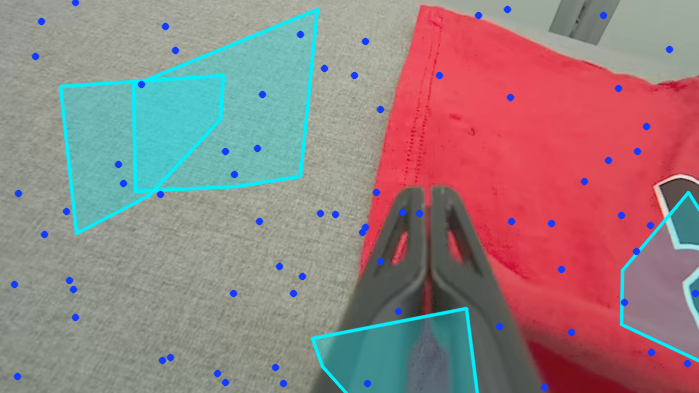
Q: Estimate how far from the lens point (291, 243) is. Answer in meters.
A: 0.186 meters
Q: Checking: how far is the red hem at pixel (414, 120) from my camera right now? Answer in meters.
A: 0.232 meters
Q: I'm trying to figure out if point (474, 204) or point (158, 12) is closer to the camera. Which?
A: point (474, 204)
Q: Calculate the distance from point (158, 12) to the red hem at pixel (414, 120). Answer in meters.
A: 0.170 meters
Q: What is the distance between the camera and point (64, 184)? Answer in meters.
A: 0.194 meters
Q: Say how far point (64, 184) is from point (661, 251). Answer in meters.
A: 0.244 meters
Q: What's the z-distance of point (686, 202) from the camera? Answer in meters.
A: 0.215 meters
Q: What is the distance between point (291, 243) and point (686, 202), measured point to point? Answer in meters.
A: 0.189 meters
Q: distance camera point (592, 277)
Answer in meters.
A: 0.180 meters
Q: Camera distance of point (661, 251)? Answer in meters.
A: 0.193 meters
